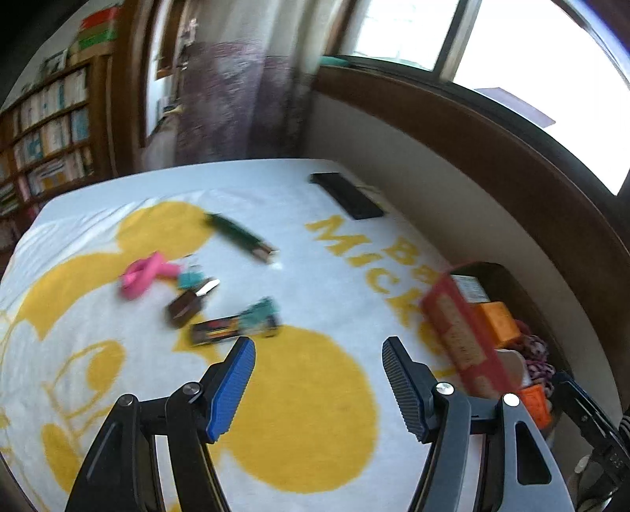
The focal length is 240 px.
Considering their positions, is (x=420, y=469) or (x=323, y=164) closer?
(x=420, y=469)

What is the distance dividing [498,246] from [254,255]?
0.376 meters

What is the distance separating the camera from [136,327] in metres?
0.185

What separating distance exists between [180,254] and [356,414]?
0.262m

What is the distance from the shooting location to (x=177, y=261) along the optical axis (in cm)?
25.3

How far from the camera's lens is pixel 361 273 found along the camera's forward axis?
1.008ft

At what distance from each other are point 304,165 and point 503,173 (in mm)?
425

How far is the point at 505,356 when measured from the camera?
18.7cm

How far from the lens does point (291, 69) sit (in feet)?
1.915

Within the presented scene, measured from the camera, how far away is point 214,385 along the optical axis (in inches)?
3.04

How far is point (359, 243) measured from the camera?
350 millimetres

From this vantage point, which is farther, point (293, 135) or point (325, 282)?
point (293, 135)

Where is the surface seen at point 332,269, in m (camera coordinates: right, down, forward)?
(0.018, -0.009, 0.301)

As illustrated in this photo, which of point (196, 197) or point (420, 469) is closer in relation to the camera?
point (420, 469)

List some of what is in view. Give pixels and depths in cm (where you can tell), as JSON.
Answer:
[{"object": "container", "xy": [465, 347], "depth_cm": 22.1}, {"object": "flat black case", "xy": [347, 195], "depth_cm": 43.8}, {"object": "bookshelf", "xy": [51, 130]}, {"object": "long green bar", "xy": [240, 236], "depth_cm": 29.1}, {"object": "pink clip", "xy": [144, 274], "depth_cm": 19.8}, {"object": "small brown block", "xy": [184, 307], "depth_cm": 19.8}]

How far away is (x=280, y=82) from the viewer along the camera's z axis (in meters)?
0.591

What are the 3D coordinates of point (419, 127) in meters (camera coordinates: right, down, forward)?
(0.206, -0.304, 0.392)

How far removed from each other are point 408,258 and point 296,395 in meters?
0.262
